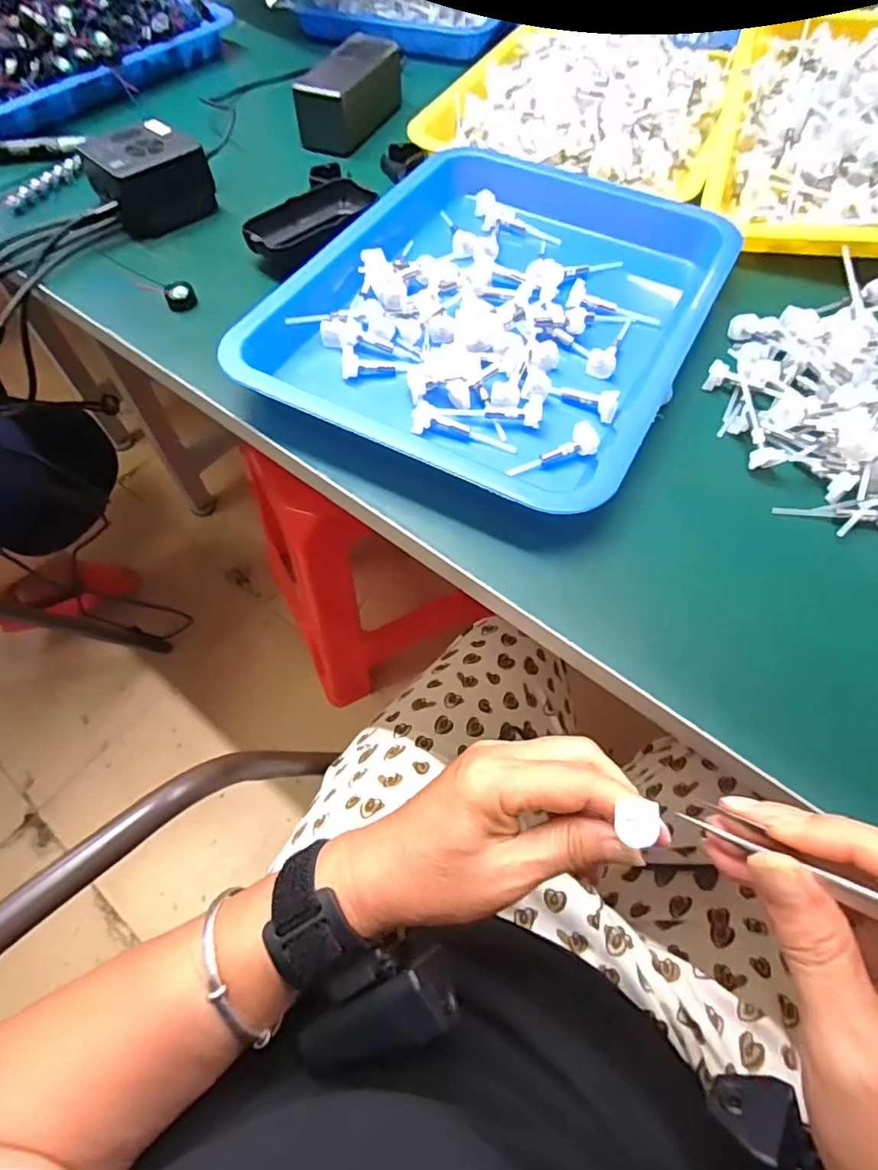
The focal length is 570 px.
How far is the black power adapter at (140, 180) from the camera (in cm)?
47.0
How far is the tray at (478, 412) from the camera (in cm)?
40.6
